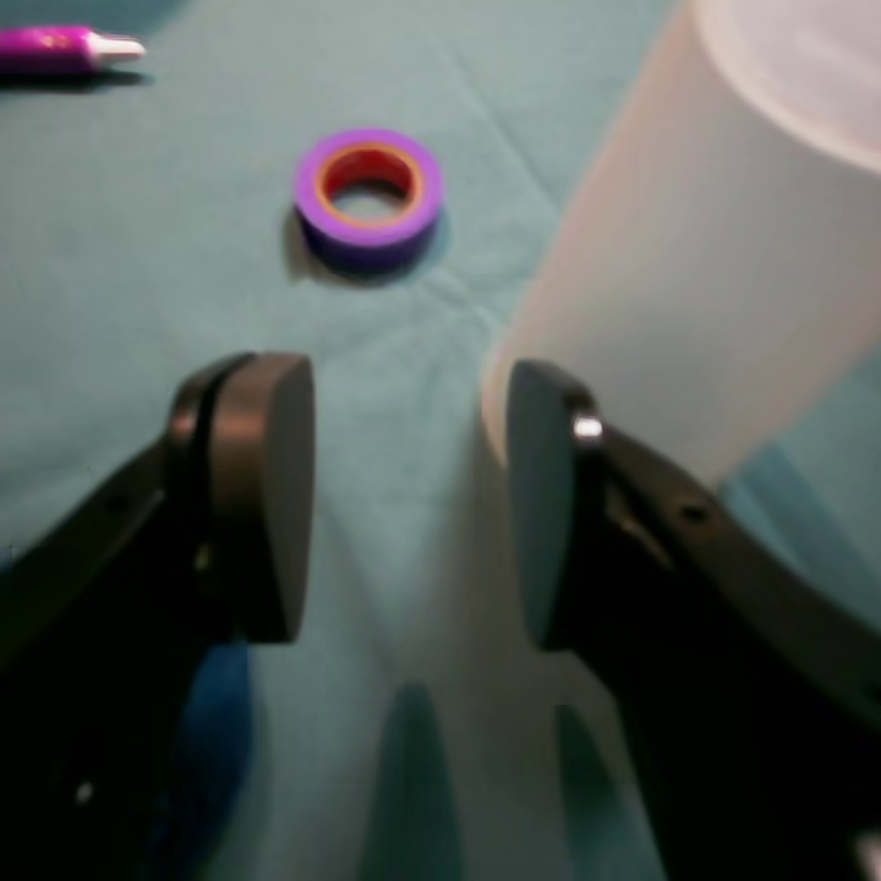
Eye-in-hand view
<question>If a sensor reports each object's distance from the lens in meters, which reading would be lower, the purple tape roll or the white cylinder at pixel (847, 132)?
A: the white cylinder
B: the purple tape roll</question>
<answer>A</answer>
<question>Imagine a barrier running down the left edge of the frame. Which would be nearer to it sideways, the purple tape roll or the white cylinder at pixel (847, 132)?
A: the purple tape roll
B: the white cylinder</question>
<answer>A</answer>
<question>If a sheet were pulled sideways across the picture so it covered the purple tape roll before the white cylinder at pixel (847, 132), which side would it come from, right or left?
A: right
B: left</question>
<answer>B</answer>
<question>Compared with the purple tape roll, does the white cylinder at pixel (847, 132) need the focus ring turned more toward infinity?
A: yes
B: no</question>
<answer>B</answer>
